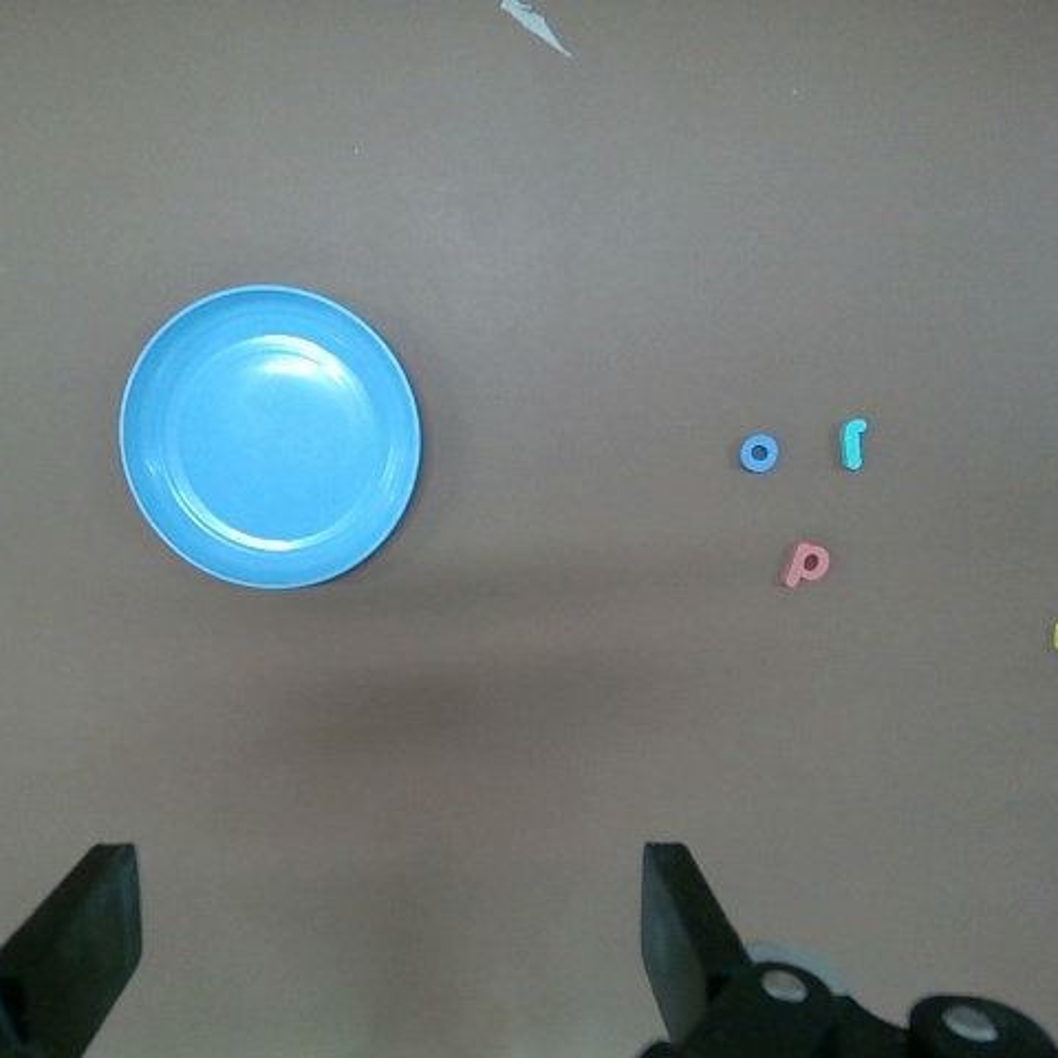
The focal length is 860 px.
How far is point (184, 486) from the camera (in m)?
0.580
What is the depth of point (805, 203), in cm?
55.1
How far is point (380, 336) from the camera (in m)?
0.569
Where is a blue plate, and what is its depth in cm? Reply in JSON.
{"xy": [272, 428], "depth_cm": 57.5}
